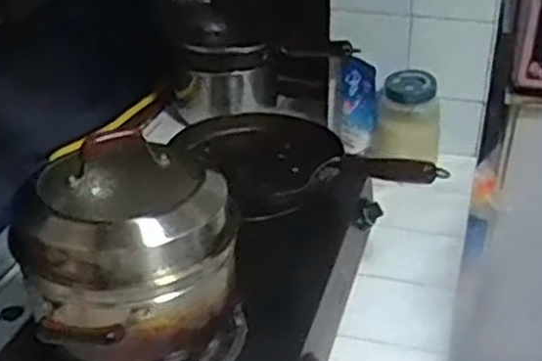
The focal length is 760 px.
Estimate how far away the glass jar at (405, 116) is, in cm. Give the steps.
Edges: (407, 69), (406, 160)
Real size ≈ 16.5 cm
Size in pixels = √((407 − 406)² + (160 − 69)²) = 91 px
Depth = focal length × real size ÷ size in pixels = 760 × 16.5 ÷ 91 = 137.8 cm
